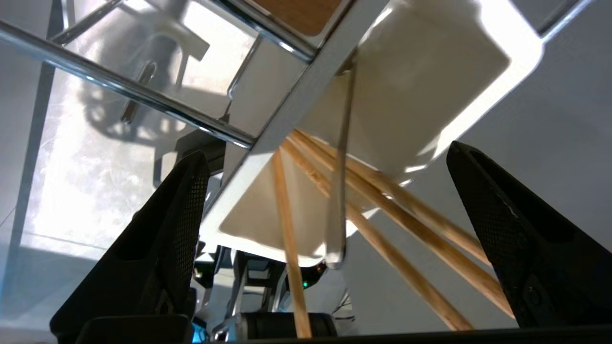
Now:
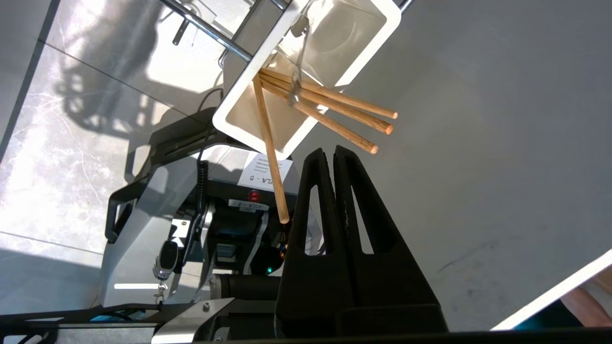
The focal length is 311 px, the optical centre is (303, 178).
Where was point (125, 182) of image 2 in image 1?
[154, 189]
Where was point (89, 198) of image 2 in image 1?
[120, 205]
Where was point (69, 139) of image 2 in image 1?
[94, 148]
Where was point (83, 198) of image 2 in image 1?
[115, 205]
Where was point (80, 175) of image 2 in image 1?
[109, 183]
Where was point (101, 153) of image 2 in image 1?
[127, 161]
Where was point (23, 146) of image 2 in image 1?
[51, 157]
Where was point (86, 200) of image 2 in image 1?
[118, 207]
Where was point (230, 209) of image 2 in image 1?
hidden
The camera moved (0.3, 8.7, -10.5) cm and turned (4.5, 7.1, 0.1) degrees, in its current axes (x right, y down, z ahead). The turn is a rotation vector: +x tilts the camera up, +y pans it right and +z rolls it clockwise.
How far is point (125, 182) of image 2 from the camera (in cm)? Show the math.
Same point in image 1: (154, 189)
Lens distortion: small
With the camera's turn undone = (154, 189) rotated by (-4.5, -7.1, -0.1) degrees = (102, 216)
Shift in y = 216 - 182 = 34 px
Pixels from centre = 216 - 178 = 38 px
Depth = (focal length * move down - pixels from centre * move ahead) / shift = (311 * 8.7 - 38 * (-10.5)) / 34 = (2705.7 - (-399)) / 34 = 3104.7 / 34 = 91.3 cm
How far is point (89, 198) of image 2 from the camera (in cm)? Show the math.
Same point in image 1: (120, 205)
Lens distortion: small
With the camera's turn undone = (120, 205) rotated by (-4.5, -7.1, -0.1) degrees = (61, 234)
Shift in y = 234 - 198 = 36 px
Pixels from centre = 234 - 178 = 56 px
Depth = (focal length * move down - pixels from centre * move ahead) / shift = (311 * 8.7 - 56 * (-10.5)) / 36 = (2705.7 - (-588)) / 36 = 3293.7 / 36 = 91.5 cm
